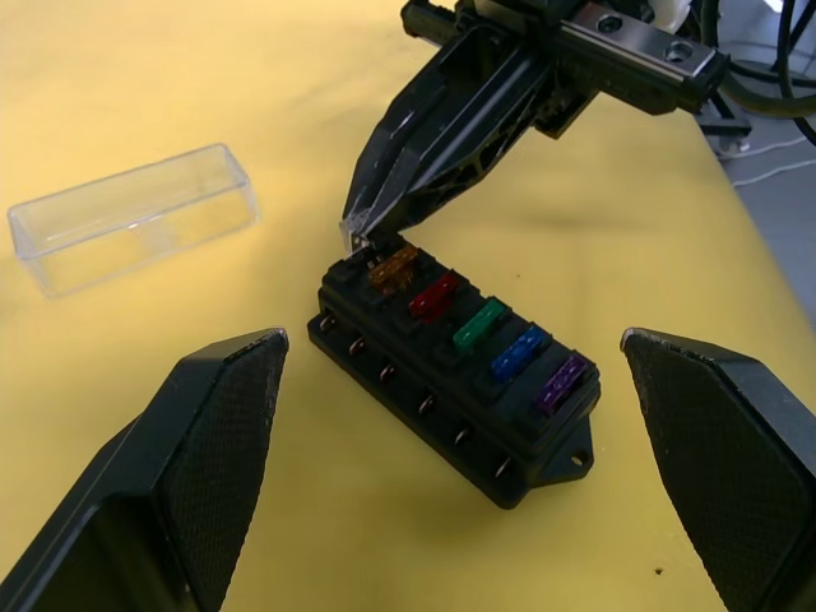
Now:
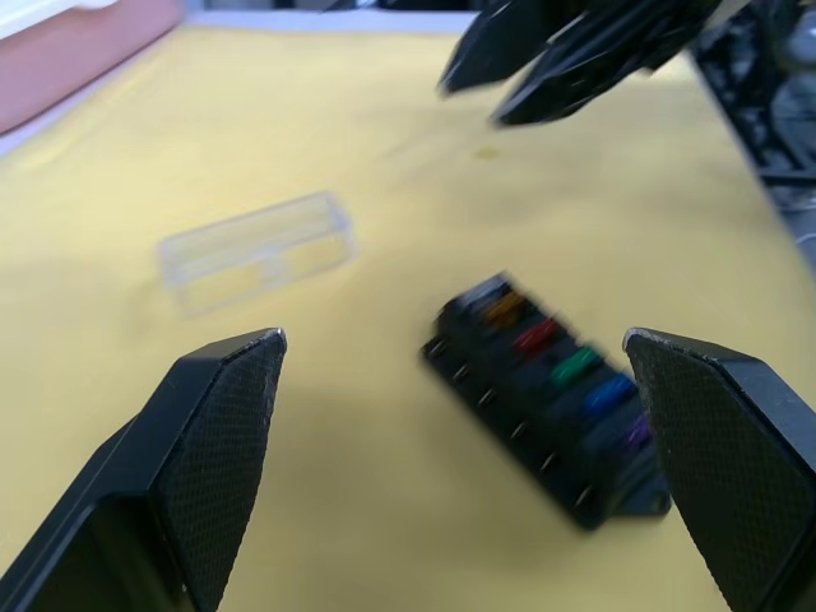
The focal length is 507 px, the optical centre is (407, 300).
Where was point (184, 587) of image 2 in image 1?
on the gripper
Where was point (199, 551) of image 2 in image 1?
on the gripper
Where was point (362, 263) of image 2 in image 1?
[271, 220]
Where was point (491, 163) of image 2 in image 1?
hidden
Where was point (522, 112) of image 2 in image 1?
moved
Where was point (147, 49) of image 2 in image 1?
out of view
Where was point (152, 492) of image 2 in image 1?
on the gripper
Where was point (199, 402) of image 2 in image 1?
on the gripper
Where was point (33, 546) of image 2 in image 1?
on the gripper
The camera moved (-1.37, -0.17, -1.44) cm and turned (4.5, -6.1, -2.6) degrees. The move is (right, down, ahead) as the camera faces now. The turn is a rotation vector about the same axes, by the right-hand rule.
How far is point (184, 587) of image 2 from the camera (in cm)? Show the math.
Same point in image 1: it moves with the camera, so can't triangulate
Estimated depth ≈ 6.2 cm
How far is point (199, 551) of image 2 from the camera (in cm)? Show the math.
Same point in image 1: it moves with the camera, so can't triangulate
Estimated depth ≈ 6.4 cm
